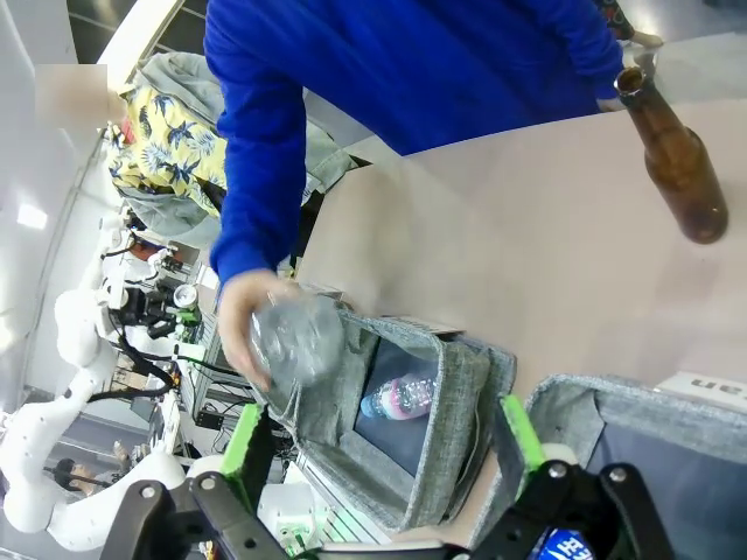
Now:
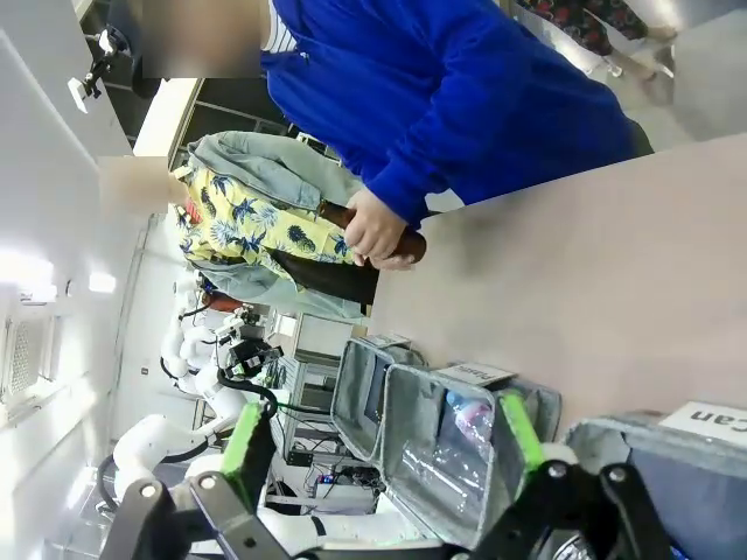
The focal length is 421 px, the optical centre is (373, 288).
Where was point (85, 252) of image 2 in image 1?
[18, 182]
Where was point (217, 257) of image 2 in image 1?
[145, 185]
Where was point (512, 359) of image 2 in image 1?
[457, 314]
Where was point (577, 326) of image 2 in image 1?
[542, 278]
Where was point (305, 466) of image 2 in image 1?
[214, 429]
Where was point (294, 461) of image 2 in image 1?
[203, 422]
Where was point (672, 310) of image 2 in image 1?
[663, 266]
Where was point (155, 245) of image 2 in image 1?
[92, 186]
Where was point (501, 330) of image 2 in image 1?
[448, 281]
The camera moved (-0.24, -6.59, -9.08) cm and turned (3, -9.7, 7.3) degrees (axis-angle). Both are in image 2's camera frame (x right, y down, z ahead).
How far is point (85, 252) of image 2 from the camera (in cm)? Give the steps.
Same point in image 1: (18, 182)
Lens distortion: too large to triangulate
Depth by eye ≈ 323.2 cm
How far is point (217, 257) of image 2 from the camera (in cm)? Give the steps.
Same point in image 1: (145, 185)
Lens distortion: too large to triangulate
Depth by eye ≈ 126.0 cm
